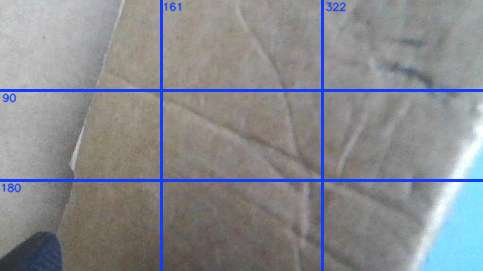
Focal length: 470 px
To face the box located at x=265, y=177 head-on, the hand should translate 15 millimetres right and 32 millimetres up.
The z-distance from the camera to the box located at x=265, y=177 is 98 millimetres.
